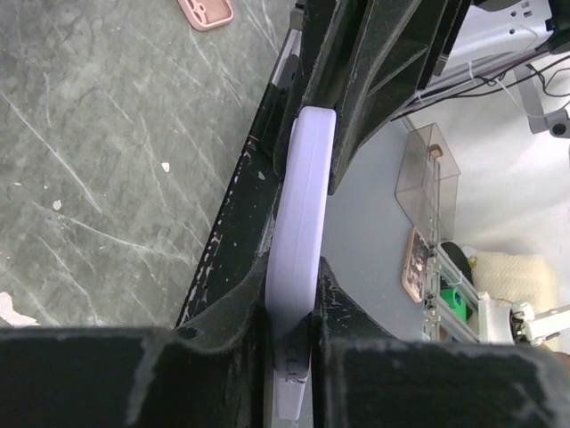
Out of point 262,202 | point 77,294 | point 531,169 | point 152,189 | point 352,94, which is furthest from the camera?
point 531,169

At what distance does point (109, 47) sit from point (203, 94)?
0.11 metres

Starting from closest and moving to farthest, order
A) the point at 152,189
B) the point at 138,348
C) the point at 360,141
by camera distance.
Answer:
the point at 138,348 → the point at 360,141 → the point at 152,189

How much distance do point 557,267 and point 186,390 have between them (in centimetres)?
204.8

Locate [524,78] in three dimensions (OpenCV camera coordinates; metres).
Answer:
(0.467, -0.264, 0.714)

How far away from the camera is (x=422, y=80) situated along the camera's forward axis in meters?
0.18

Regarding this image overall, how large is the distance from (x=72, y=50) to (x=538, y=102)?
0.80 m

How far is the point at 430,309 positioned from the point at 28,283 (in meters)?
0.69

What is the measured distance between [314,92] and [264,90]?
0.42m

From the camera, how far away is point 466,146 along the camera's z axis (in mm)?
1056

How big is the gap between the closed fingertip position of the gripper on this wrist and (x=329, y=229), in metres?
0.43

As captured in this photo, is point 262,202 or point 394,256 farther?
point 394,256

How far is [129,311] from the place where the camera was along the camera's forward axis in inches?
13.04

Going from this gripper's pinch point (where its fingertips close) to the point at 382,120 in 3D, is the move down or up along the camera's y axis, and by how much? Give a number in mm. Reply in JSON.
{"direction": "up", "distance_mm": 59}

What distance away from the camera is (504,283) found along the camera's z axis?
142.5 cm

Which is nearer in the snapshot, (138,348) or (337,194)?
(138,348)

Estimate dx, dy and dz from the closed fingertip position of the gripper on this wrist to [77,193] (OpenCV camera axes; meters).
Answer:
(-0.172, -0.035, 0.173)

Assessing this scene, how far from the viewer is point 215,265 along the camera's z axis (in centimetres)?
40.5

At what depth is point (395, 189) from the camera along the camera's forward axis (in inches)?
30.50

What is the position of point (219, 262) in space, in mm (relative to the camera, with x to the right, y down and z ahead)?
(-68, 51, 409)

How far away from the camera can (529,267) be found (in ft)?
4.73

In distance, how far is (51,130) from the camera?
31.9cm

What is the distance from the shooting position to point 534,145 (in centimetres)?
103.0

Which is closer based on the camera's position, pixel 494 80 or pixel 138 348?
pixel 138 348

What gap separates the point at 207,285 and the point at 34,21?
269mm

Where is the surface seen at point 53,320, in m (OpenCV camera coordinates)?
(-0.168, 0.078, 0.290)

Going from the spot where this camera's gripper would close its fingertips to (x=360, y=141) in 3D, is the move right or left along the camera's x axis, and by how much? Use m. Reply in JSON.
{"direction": "right", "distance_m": 0.027}
